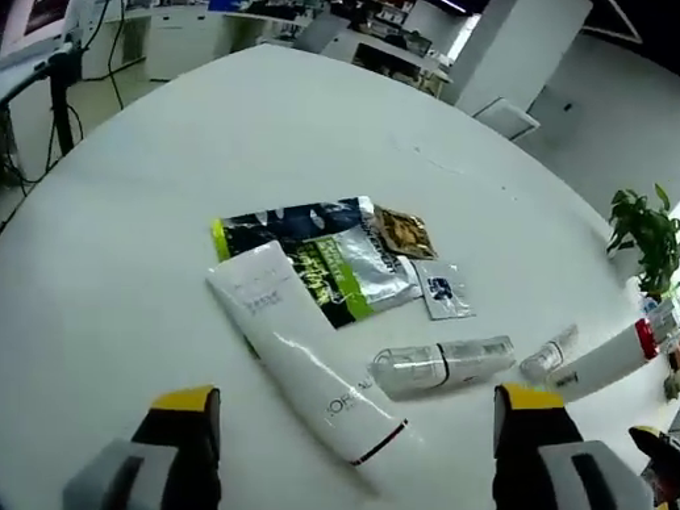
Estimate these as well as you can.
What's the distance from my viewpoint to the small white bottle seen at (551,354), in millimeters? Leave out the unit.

204

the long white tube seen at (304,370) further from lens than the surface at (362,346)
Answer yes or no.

No.

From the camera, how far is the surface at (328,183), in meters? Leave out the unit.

0.299

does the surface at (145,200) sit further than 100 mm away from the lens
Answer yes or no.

Yes.

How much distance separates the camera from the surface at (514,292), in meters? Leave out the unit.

0.285

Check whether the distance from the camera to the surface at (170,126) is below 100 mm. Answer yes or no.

No.

